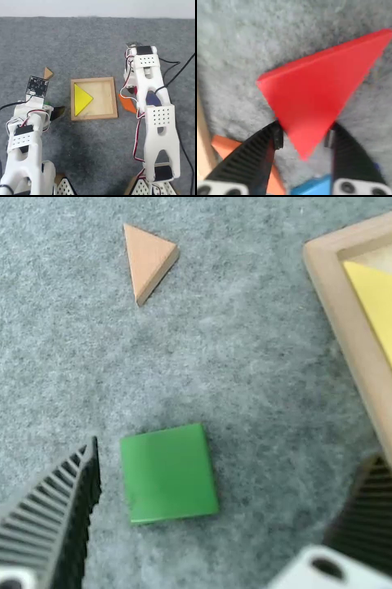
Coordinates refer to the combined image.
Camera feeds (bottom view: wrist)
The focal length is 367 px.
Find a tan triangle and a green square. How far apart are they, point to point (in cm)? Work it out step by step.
Tan triangle: pixel (150, 256), depth ~ 17.8 cm
Green square: pixel (168, 472), depth ~ 14.5 cm
Difference across the image ~ 9.8 cm
Depth difference = 17.8 - 14.5 = 3.3 cm
Total distance = sqrt(difference across the image**2 + depth difference**2) = sqrt(9.8**2 + 3.3**2) = 10.3 cm
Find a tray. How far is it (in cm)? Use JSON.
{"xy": [342, 311], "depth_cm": 14.0}
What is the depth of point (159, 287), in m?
0.178
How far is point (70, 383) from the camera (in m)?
0.178
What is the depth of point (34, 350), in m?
0.191
